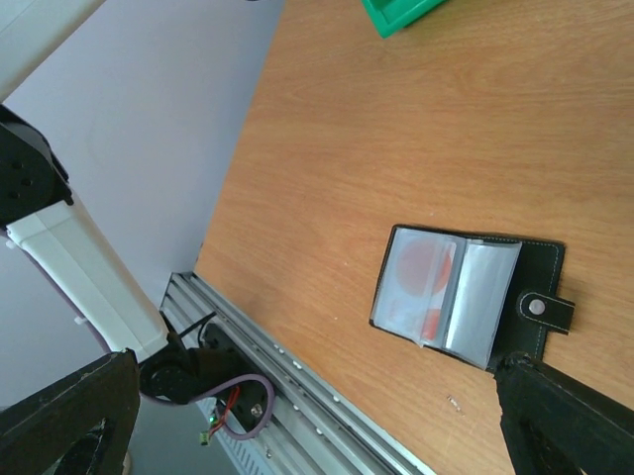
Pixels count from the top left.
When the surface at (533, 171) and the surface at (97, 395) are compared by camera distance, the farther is the surface at (533, 171).
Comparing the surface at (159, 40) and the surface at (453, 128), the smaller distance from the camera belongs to the surface at (453, 128).
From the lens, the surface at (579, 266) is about 0.27 m away.
